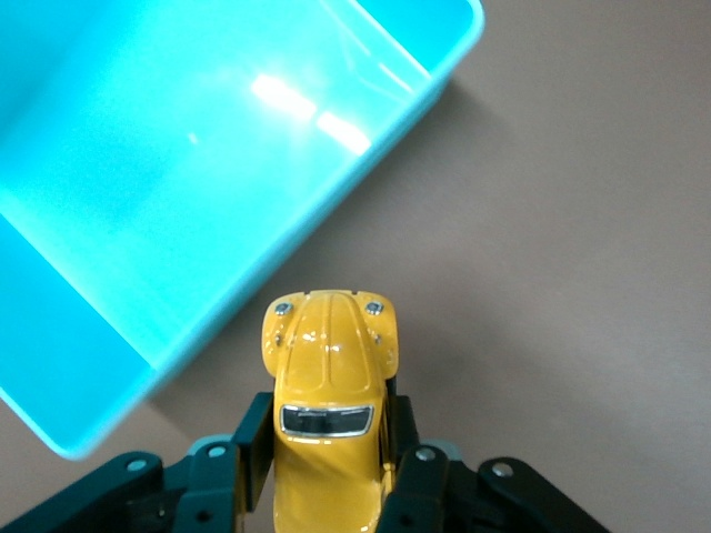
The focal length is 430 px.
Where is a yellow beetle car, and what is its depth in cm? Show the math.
Position in the image: (329, 341)
Edge pixels: (273, 411), (387, 411)
Size in pixels = 387 − 273 = 114 px
Physical size ≈ 3.7 cm
Distance from the camera = focal length × physical size / size in pixels = 430 × 3.7 / 114 = 14.0 cm
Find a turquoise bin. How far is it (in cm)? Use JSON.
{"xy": [183, 138], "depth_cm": 31.8}
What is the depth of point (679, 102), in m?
0.28
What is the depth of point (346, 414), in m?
0.14
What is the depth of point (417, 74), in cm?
29.6
